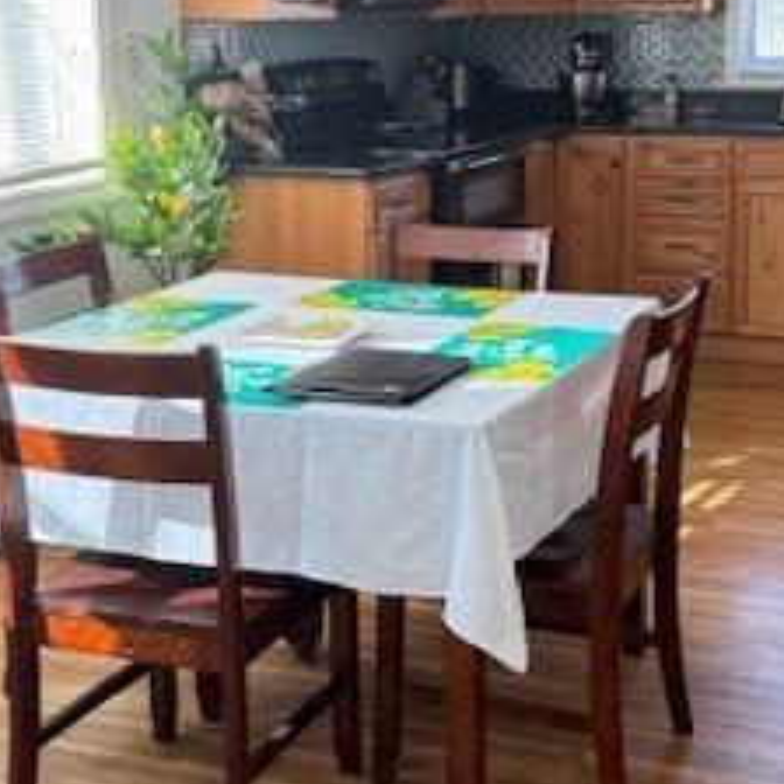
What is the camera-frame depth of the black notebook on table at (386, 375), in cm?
250.2
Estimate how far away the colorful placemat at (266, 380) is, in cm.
253.5
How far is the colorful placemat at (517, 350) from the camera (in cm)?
271.7
